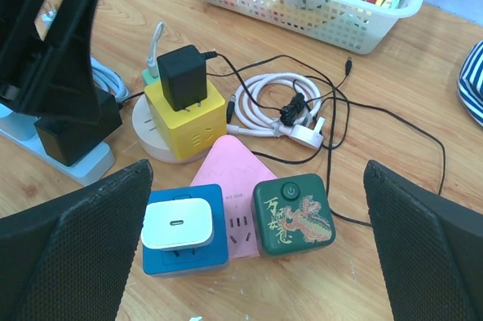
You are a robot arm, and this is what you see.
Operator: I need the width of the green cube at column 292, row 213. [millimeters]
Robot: roughly 56 mm
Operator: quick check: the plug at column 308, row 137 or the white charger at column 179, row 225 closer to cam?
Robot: the white charger
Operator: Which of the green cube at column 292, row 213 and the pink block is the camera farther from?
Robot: the pink block
